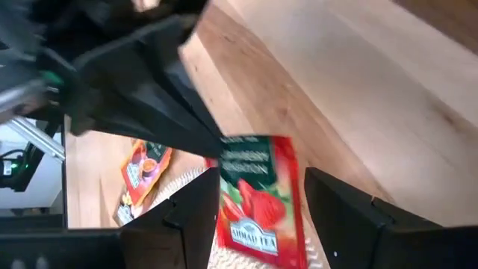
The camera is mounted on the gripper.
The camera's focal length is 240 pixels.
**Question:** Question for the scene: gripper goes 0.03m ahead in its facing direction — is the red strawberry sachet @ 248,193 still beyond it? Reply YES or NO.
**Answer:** NO

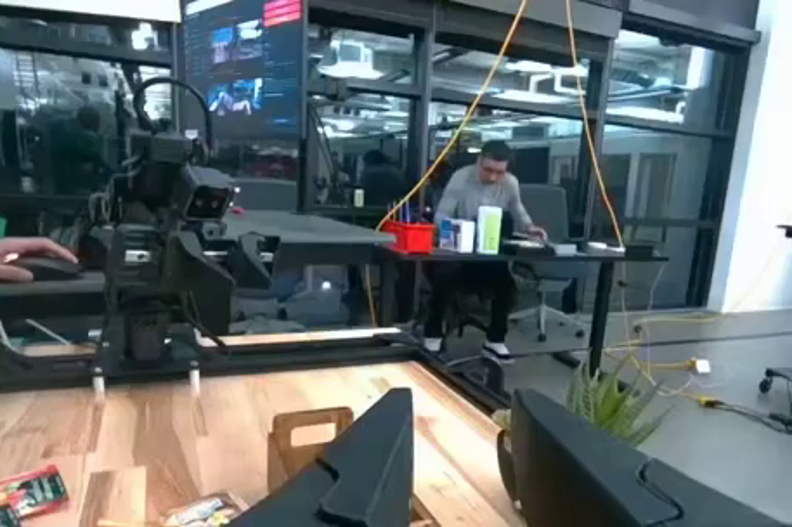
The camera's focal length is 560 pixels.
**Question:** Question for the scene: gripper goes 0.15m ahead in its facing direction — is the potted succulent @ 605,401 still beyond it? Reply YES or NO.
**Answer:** YES

